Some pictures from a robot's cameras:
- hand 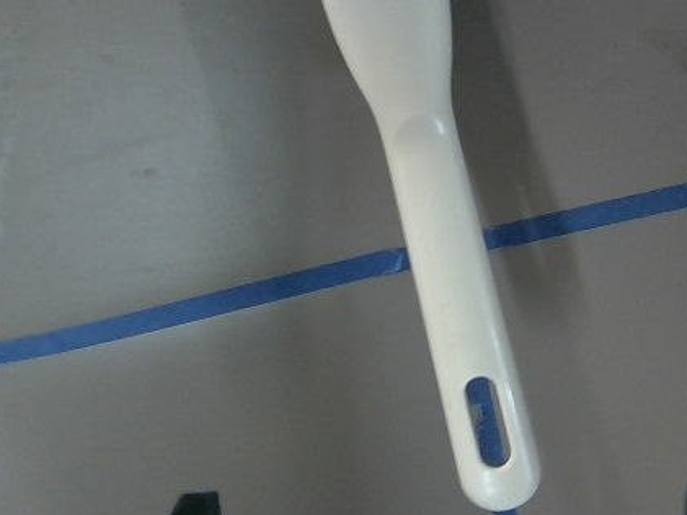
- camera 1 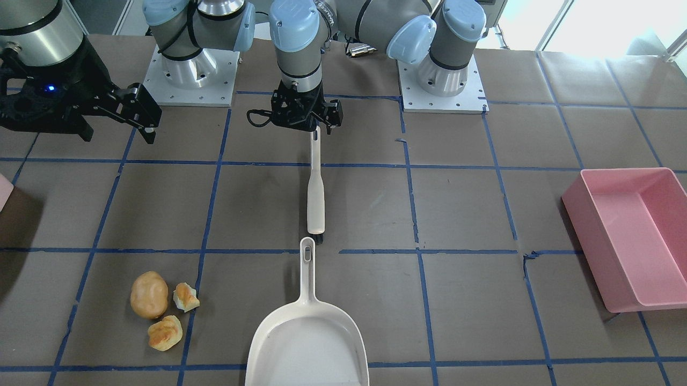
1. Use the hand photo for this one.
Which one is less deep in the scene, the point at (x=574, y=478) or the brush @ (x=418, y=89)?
I'd say the brush @ (x=418, y=89).
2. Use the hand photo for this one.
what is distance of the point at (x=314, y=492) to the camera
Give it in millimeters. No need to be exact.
Approximately 339 mm.
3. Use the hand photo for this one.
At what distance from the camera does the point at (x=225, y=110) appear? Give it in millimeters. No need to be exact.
Its depth is about 289 mm.
